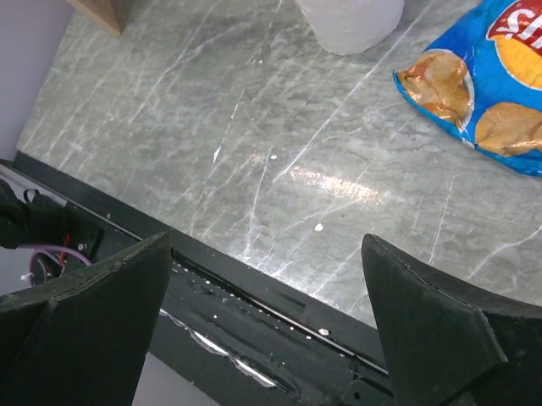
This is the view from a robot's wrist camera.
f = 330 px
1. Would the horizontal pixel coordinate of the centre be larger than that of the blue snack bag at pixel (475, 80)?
no
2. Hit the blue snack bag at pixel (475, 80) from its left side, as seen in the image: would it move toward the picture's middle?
no
